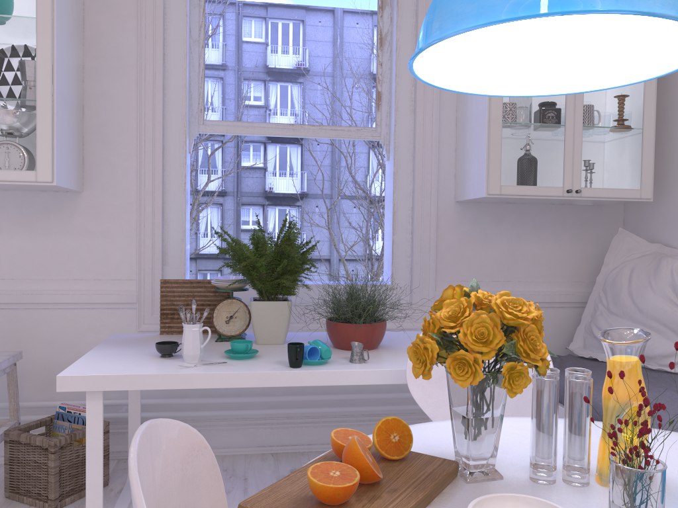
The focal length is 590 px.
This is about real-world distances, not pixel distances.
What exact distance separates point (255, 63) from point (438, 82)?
180 cm

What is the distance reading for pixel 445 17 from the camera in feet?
3.49

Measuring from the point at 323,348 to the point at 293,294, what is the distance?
0.45 metres

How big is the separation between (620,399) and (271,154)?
5.43 meters

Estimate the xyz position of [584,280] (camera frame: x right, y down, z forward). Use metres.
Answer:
(1.31, 0.14, 3.12)

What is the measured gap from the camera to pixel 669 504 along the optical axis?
0.95 meters

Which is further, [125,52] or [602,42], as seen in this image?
[125,52]

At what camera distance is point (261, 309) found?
228 cm

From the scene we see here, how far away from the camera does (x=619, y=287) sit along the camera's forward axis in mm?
2814

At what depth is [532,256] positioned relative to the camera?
3.07 meters

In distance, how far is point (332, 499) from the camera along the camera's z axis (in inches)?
33.8

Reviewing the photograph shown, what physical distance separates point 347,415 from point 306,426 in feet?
0.70

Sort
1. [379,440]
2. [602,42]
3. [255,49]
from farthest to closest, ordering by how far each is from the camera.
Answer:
[255,49], [602,42], [379,440]

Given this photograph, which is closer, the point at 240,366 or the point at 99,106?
the point at 240,366

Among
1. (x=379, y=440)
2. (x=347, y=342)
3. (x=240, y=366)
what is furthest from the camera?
(x=347, y=342)

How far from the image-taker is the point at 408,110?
2975mm

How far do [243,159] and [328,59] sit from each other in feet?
10.6

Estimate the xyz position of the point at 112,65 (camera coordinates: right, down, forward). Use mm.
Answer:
(-1050, -875, 2719)

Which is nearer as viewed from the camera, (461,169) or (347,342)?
(347,342)

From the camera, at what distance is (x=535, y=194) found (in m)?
2.63

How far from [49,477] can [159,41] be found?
1.93m

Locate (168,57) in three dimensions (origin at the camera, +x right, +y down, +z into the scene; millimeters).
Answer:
(-810, -936, 2789)

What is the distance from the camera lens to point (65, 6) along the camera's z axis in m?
2.43
